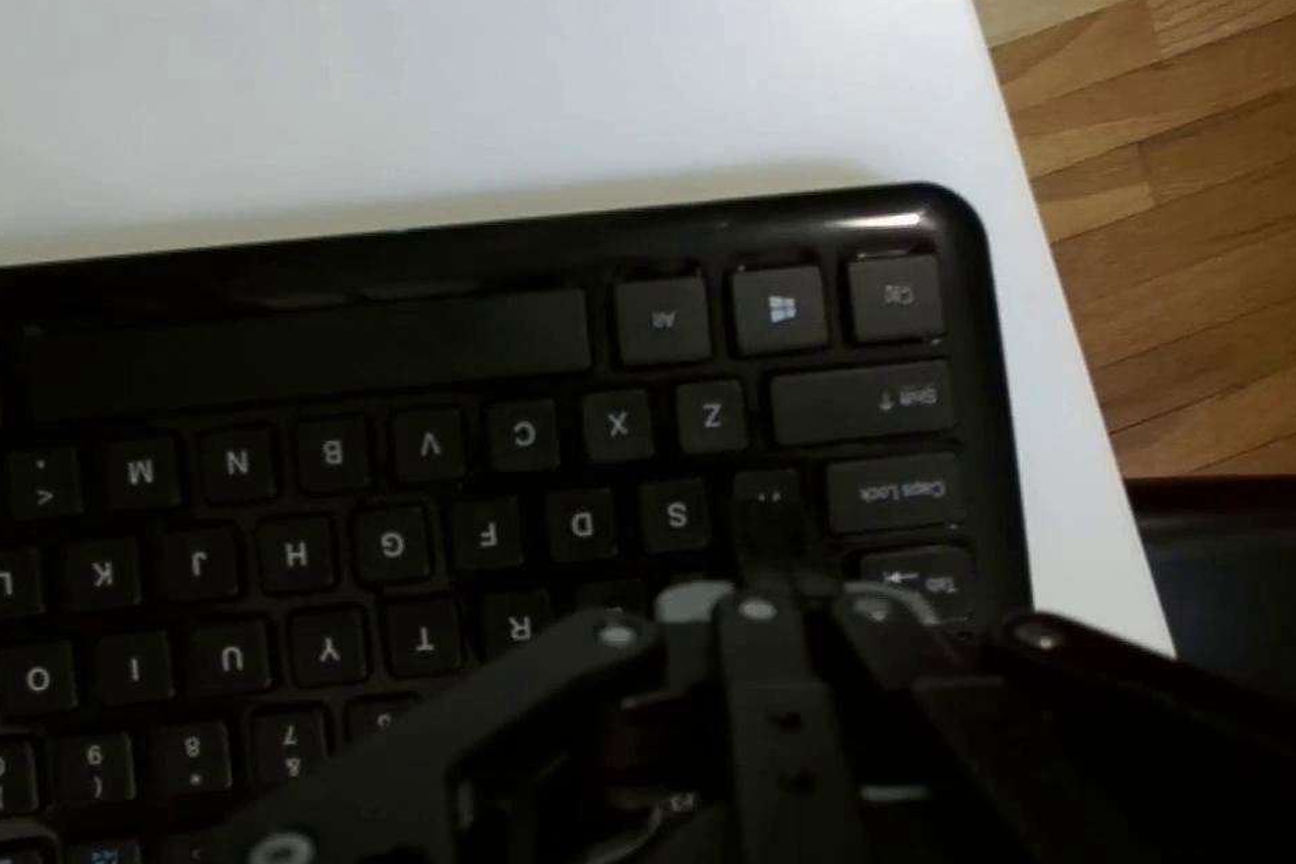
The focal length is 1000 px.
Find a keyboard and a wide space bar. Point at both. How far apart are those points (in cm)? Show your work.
Keyboard: at (139, 511), depth: about 19.7 cm
Wide space bar: at (448, 340), depth: about 19.9 cm
Gap in the image plane: about 6.9 cm
Depth gap = 19.9 - 19.7 = 0.2 cm
Distance = sqrt(gap in the image plane^2 + depth gap^2) = sqrt(6.9^2 + 0.2^2) = 6.9 cm
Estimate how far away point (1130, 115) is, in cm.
93.1
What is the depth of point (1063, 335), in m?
0.22
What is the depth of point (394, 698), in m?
0.20
